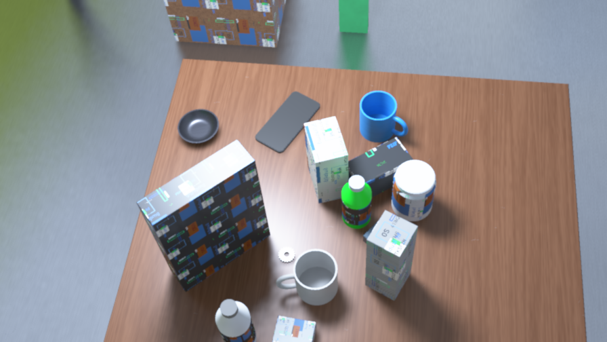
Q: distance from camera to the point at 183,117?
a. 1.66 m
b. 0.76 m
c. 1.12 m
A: a
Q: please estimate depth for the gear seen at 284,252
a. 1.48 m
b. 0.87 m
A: a
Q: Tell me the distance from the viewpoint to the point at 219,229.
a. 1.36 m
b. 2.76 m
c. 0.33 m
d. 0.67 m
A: a
